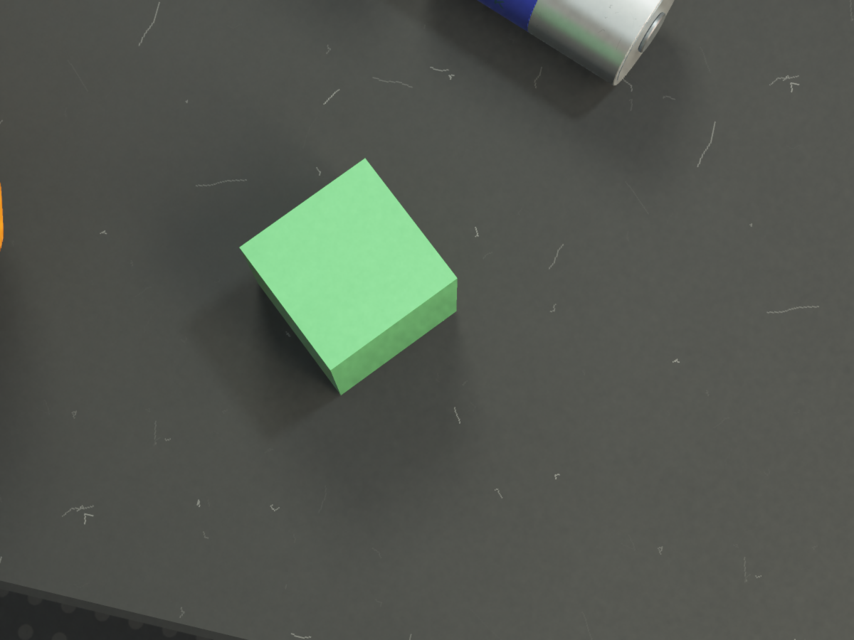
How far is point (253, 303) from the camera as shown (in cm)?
40.5

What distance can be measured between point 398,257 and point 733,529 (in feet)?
0.359

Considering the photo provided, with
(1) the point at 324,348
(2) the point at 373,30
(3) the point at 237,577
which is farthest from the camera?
(2) the point at 373,30

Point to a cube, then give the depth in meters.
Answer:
(352, 276), 0.368 meters

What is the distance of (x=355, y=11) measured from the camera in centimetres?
42.1

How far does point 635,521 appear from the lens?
393 millimetres

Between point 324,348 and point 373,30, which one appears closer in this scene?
point 324,348

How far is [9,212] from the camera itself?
0.411 meters

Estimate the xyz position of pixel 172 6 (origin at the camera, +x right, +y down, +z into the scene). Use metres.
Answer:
(-0.069, -0.084, 0.422)

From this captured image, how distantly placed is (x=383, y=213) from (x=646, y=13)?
0.083 m

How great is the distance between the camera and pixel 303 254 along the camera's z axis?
0.370 metres

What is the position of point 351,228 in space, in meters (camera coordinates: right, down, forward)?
(-0.018, -0.022, 0.371)

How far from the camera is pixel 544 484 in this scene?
0.395 m

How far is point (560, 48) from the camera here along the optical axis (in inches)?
15.80

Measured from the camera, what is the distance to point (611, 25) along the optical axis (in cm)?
38.8

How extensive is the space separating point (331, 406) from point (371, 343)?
0.120 ft

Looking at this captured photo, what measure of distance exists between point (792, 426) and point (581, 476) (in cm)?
5.5

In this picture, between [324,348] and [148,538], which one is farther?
[148,538]
